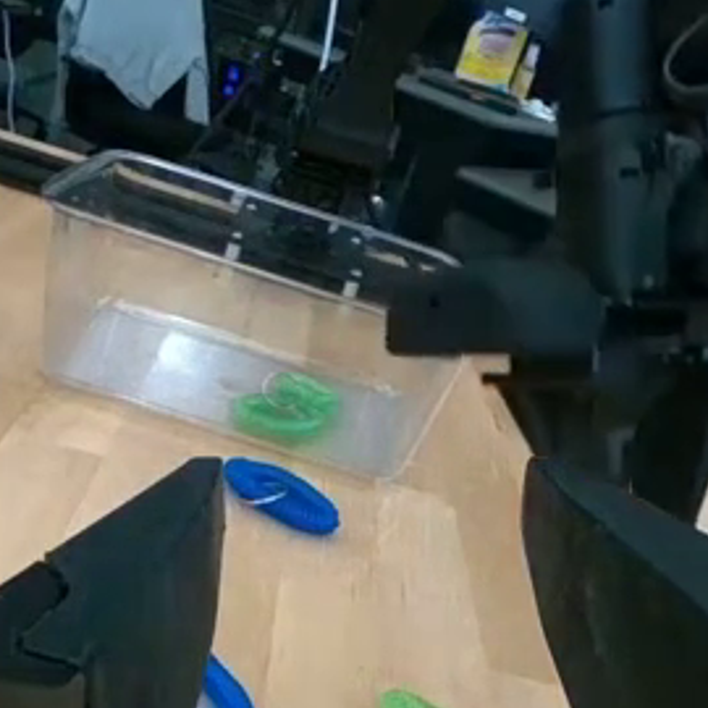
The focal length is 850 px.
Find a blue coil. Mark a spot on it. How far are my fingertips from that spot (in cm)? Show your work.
Where the fingertips would meet: pixel (382, 499), depth ≈ 11.0 cm
Blue coil: pixel (271, 486), depth ≈ 41.9 cm
Ahead = object depth - fingertip depth = 41.9 - 11.0 = 30.9 cm
Right of the fingertips ≈ -2.6 cm
Down from the fingertips ≈ 4.8 cm
Straight-line distance = √(ahead² + right² + down²) = √(30.9² + (-2.6)² + 4.8²) = 31.4 cm
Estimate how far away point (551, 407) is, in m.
0.29
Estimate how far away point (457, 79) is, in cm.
134.5
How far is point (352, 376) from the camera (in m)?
0.44
